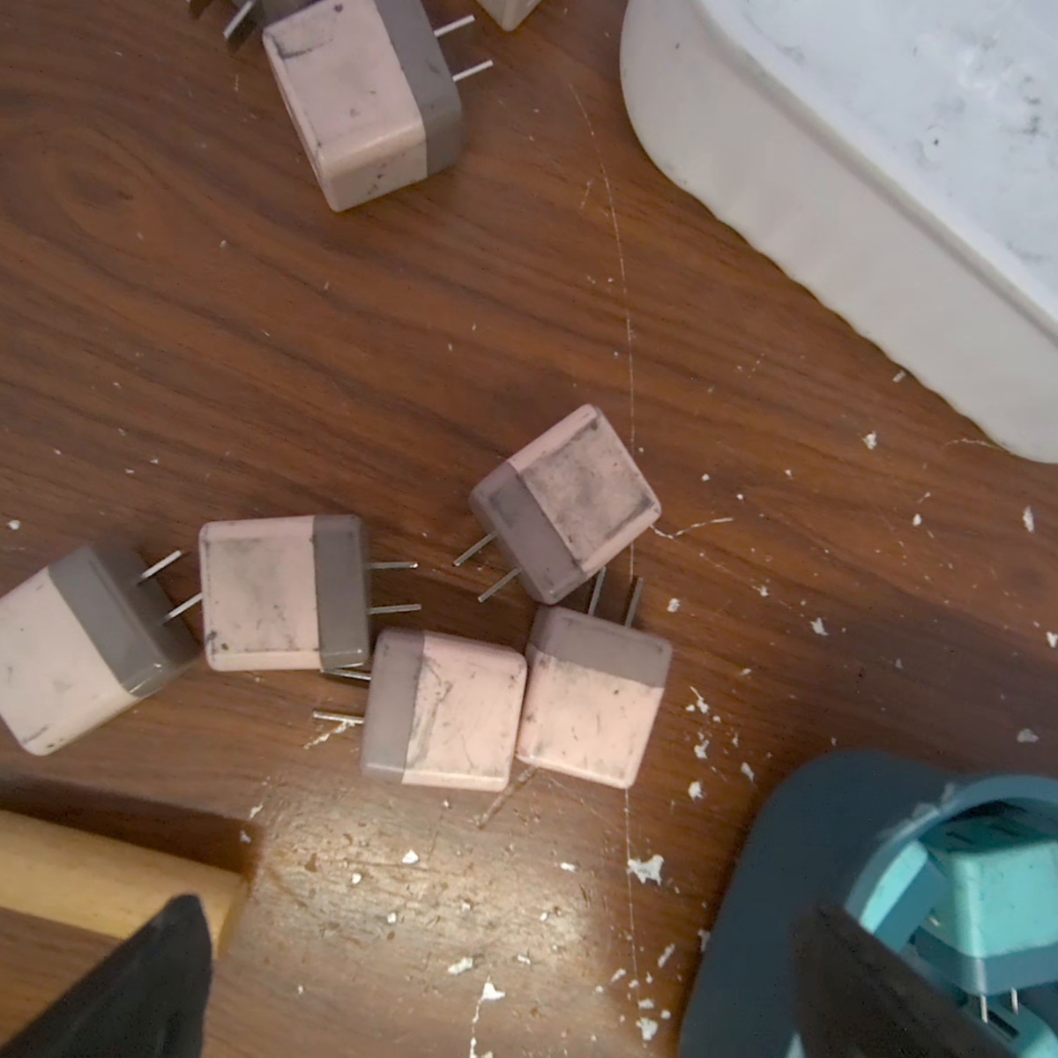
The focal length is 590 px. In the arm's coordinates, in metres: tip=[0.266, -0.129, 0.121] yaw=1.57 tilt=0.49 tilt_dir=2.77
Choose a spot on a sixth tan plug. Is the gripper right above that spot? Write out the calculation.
Sixth tan plug: pixel (359, 100)
Where the gripper would land: (442, 742)
Offset right in the image ≈ -0.021 m
Offset up in the image ≈ 0.166 m
Image right, in the arm's axes = (cos(yaw), sin(yaw)) = (cos(1.57), sin(1.57)) = (0.001, 1.000)
Image up, in the arm's axes = (-sin(yaw), cos(yaw)) = (-1.000, 0.001)
Move = offset right × image right + offset up × image up = -0.021 × (0.001, 1.000) + 0.166 × (-1.000, 0.001) = (-0.166, -0.021) m
Target = tip + move = (0.266, -0.129) + (-0.166, -0.021) = (0.100, -0.150) m
Length of the move = √((-0.166)² + (-0.021)²) = 0.167 m
Lined up (within 0.02 m)? 0.167 ≥ 0.02, so no
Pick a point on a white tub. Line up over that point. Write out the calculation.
White tub: pixel (836, 241)
Where the gripper would land: (442, 742)
Offset right in the image ≈ 0.114 m
Offset up in the image ≈ 0.135 m
Image right, in the arm's axes = (cos(yaw), sin(yaw)) = (cos(1.57), sin(1.57)) = (0.001, 1.000)
Image up, in the arm's axes = (-sin(yaw), cos(yaw)) = (-1.000, 0.001)
Move = offset right × image right + offset up × image up = 0.114 × (0.001, 1.000) + 0.135 × (-1.000, 0.001) = (-0.135, 0.114) m
Target = tip + move = (0.266, -0.129) + (-0.135, 0.114) = (0.131, -0.015) m
Length of the move = √((-0.135)² + 0.114²) = 0.177 m
Lined up already (within 0.02 m)? 0.177 ≥ 0.02, so no
